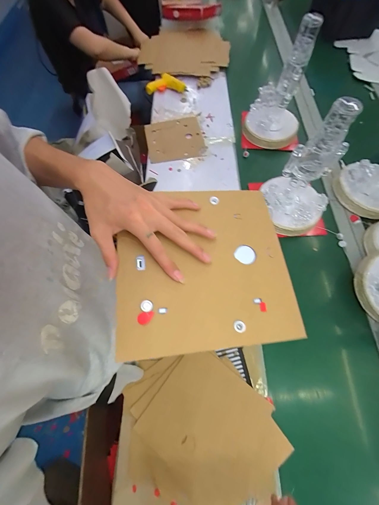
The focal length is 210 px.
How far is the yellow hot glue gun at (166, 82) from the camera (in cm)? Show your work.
Edges: (145, 87), (186, 85)
Real size ≈ 19.6 cm
Apparent size = √((186 − 145)² + (87 − 85)²) = 41 px
Distance from the camera = focal length × real size / apparent size = 210 × 19.6 / 41 = 100.4 cm
